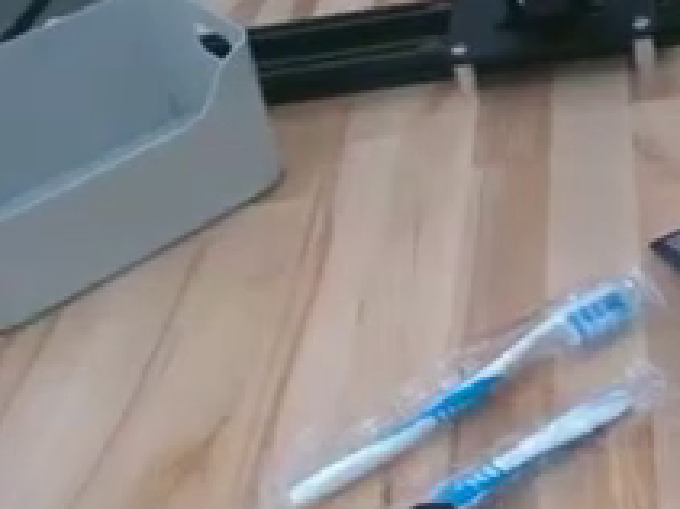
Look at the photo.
Input: Ranking the point at (559, 326) and the point at (1, 85) by distance from the camera, which comes out farther?
Output: point at (1, 85)
Input: How far apart, point to point, are the point at (559, 326) and the point at (1, 85)? (Unit: centimetres) Just the number.
Output: 36.5
Input: Which one is closer to the lens, the point at (207, 288) or the point at (381, 462), in this image?
Output: point at (381, 462)
Input: Report the depth value at the point at (555, 378). (Unit: centimetres) Just the number.
Output: 41.8
Input: Find out if the point at (423, 233) is farther than 80 cm from the camera
Output: nope
Input: How far from the point at (423, 233) is the point at (381, 462)? (Unit: centimetres) Just the number.
Output: 15.0
